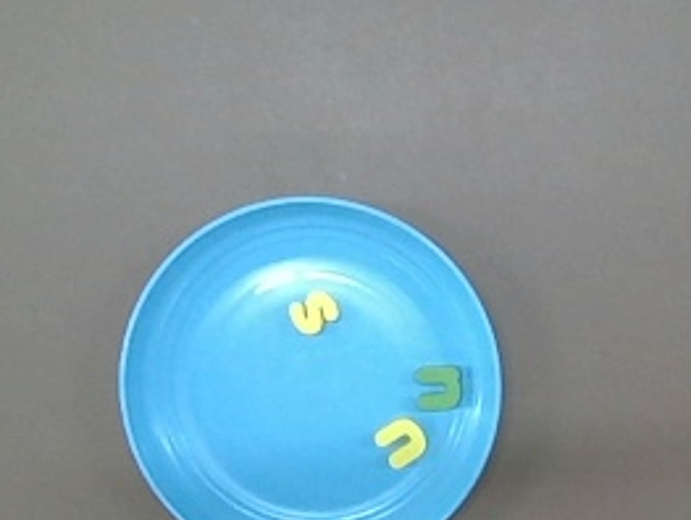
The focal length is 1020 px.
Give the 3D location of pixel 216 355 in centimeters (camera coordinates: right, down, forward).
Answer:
(-6.8, 5.2, 54.5)

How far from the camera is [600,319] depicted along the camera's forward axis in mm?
538

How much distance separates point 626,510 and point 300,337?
201mm

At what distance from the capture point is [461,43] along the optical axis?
21.37 inches

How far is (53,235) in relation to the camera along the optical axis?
0.559 meters

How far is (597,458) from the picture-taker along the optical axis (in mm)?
539

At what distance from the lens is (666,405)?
536 mm

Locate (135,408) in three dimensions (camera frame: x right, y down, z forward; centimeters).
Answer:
(-10.9, 7.8, 53.4)

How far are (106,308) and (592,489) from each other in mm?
281

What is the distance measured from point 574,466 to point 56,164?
0.320m

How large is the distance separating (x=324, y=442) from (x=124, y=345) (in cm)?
11.5

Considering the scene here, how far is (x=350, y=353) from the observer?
541 mm

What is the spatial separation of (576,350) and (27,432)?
11.88 inches

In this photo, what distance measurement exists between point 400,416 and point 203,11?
9.22 inches

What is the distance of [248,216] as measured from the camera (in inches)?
20.97

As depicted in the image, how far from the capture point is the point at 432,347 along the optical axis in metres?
0.536

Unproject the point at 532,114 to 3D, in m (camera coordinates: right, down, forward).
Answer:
(0.098, -0.075, 0.540)

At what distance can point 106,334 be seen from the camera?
0.558 m
